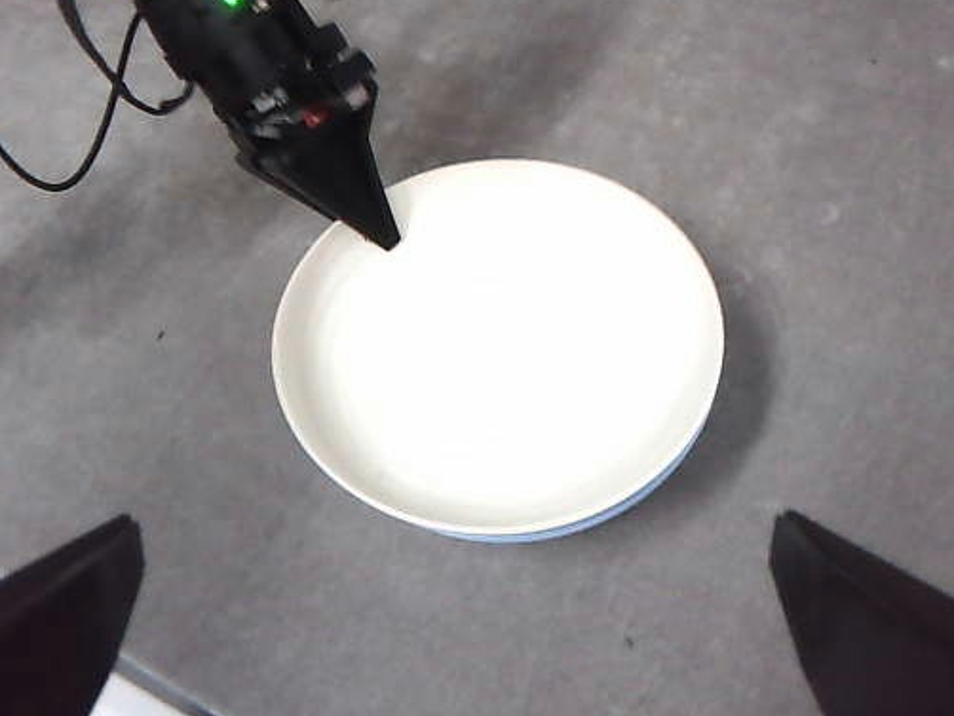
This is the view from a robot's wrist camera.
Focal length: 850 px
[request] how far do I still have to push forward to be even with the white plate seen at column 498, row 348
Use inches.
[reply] 11.8
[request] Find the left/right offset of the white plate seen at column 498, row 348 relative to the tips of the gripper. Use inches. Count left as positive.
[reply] -0.8
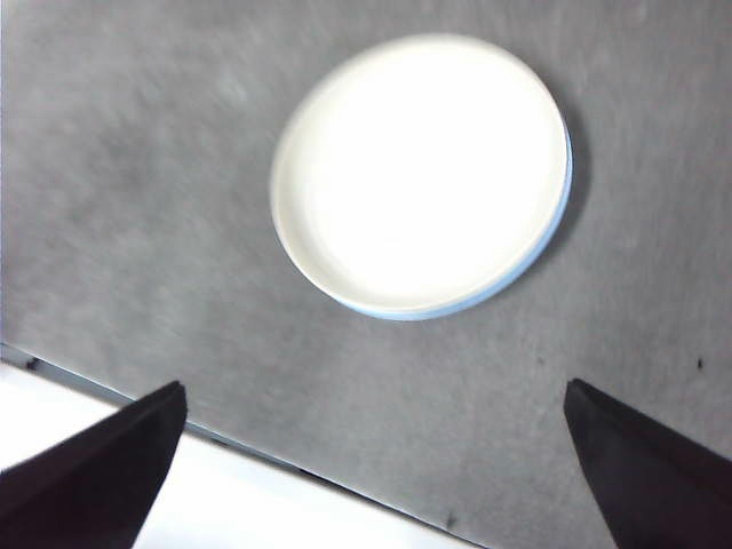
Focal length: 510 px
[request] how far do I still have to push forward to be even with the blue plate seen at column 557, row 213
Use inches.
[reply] 7.8
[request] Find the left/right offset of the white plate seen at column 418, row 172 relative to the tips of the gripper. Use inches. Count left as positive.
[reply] -1.2
